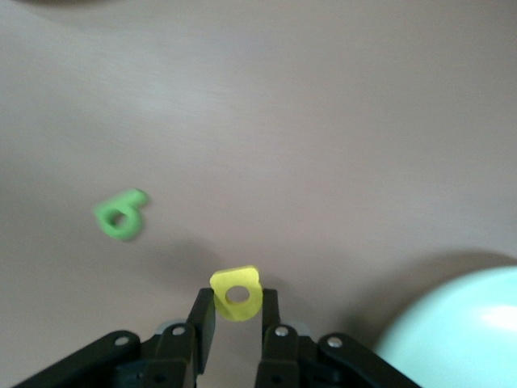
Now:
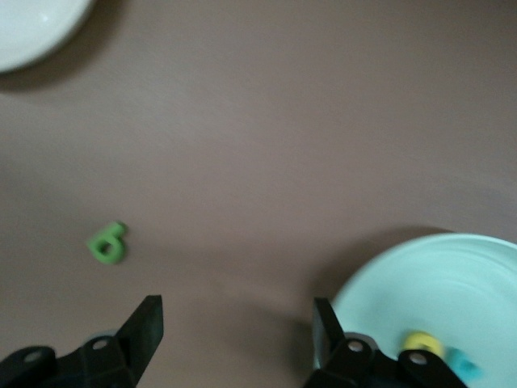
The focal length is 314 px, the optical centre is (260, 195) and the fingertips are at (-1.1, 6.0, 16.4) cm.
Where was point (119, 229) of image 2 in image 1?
[138, 198]
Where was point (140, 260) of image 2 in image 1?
[159, 241]
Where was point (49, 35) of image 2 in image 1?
out of view
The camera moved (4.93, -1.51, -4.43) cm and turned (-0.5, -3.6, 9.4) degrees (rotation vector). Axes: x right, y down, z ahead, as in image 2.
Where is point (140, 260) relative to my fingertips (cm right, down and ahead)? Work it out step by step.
In image 1: (159, 241)
Lens distortion: small
With the camera's turn undone = (159, 241) rotated by (0.5, 3.6, -9.4) degrees = (189, 251)
Parallax in x = 189 − 140 = 49 px
Pixels from centre = 189 − 260 = -71 px
Depth = (focal length × move right − pixels from centre × move ahead) ÷ parallax = (314 × 4.93 − (-71) × (-4.43)) ÷ 49 = (1548.02 − 314.53) ÷ 49 = 1233.49 ÷ 49 = 25.2 cm
Right of the camera = (x − centre x) × depth ÷ focal length = (140 − 260) × 25.2 ÷ 314 = -9.6 cm
Down from the camera = (y − centre y) × depth ÷ focal length = (260 − 195) × 25.2 ÷ 314 = 5.2 cm
Offset = (right, down, depth) − fingertips = (-9.6, 5.2, 25.2) − (-1.1, 6.0, 16.4) = (-8.5, -0.8, 8.8) cm
Between the fingers? no
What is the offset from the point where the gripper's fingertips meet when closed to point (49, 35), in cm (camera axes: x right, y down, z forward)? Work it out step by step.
In image 1: out of view, so can't triangulate
Estimated depth ≈ 23.9 cm
Right of the camera ≈ -16.3 cm
Down from the camera ≈ -12.4 cm
Offset = (right, down, depth) − fingertips = (-16.3, -12.4, 23.9) − (-1.1, 6.0, 16.4) = (-15.2, -18.4, 7.5) cm
Between the fingers? no
